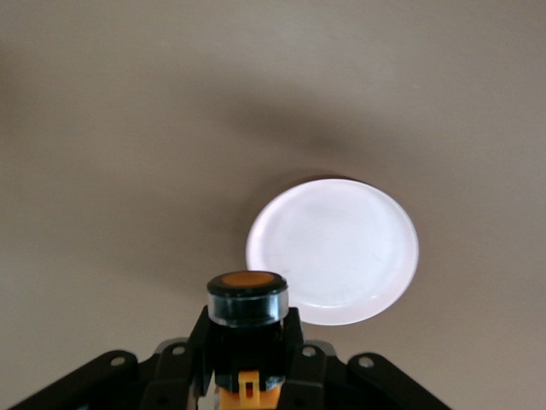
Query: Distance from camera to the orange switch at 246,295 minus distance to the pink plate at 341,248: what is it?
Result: About -24.4 cm
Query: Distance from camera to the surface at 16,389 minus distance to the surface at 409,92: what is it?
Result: About 20.6 cm
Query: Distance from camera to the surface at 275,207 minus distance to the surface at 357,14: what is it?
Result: About 6.4 cm
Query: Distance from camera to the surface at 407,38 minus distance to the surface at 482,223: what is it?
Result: About -6.0 cm
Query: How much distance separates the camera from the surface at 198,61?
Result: About 31.7 cm
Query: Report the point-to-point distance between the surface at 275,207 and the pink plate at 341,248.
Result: About 9.0 cm
